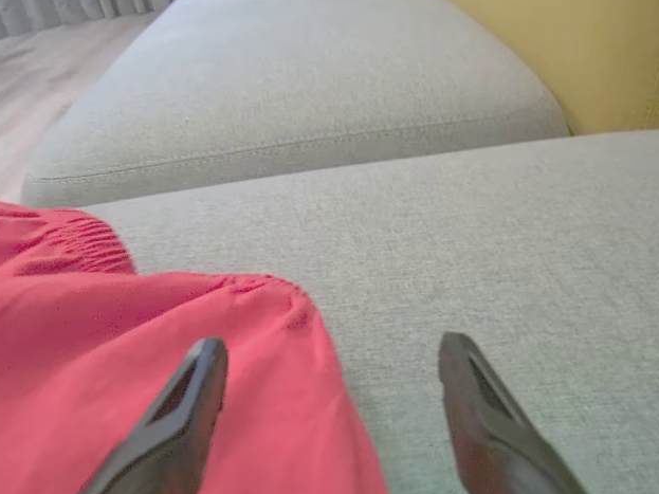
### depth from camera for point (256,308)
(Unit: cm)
roughly 15.0 cm

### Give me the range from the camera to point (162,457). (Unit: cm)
roughly 7.5 cm

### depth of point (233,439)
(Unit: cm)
roughly 12.1 cm

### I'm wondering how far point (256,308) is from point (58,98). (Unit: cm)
roughly 218.9 cm

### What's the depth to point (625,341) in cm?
roughly 18.1 cm

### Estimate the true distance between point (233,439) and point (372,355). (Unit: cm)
roughly 7.4 cm

